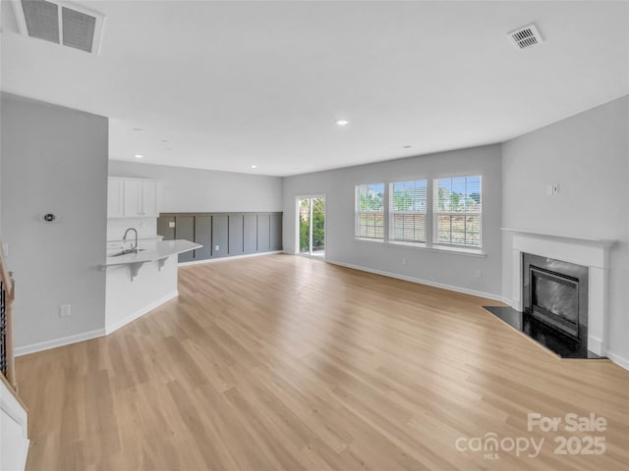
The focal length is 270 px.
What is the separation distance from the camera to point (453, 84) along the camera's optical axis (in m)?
2.46

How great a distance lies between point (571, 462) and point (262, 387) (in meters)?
2.08

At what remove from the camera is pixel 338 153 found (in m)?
5.52

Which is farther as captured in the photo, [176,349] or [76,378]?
[176,349]

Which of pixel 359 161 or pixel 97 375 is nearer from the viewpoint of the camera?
pixel 97 375

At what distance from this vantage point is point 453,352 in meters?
2.90

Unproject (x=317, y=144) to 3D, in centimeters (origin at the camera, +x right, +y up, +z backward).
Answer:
(6, 158, -479)

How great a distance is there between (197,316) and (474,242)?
4.90m

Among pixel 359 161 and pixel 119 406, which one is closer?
pixel 119 406

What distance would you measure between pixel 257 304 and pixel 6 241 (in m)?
2.95

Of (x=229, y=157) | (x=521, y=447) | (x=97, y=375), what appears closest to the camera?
(x=521, y=447)

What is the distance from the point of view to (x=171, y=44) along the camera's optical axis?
1.89 metres

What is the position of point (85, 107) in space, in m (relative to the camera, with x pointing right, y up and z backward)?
(-2.52, 1.41, -3.01)

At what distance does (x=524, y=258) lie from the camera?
4121mm

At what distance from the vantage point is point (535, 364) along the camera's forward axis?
269 cm

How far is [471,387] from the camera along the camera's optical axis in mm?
2324

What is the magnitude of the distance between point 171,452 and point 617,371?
3.85 metres

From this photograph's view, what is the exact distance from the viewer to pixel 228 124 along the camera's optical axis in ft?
12.0

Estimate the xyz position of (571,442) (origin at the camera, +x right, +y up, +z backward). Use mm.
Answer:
(1664, -1339, -1778)

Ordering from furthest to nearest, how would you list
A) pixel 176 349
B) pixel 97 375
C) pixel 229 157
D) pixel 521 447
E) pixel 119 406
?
pixel 229 157
pixel 176 349
pixel 97 375
pixel 119 406
pixel 521 447

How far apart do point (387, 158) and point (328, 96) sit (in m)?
3.62

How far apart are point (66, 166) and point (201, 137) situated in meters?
1.82

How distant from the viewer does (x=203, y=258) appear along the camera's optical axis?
7.93 m
